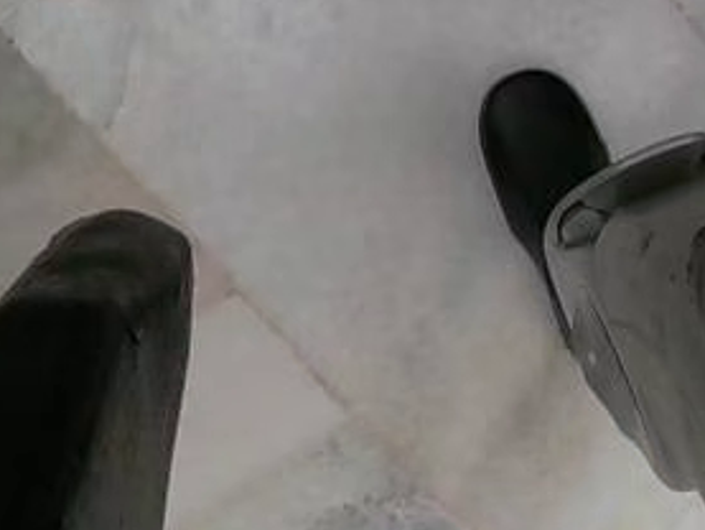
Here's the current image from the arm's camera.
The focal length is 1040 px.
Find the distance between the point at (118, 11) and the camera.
~0.636 m
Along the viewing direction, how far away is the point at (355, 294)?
~0.659 m
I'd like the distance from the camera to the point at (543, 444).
~0.669 m
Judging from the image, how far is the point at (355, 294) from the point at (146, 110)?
~0.174 m
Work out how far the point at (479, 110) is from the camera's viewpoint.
~0.632 m
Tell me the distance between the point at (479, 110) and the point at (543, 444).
~0.216 m
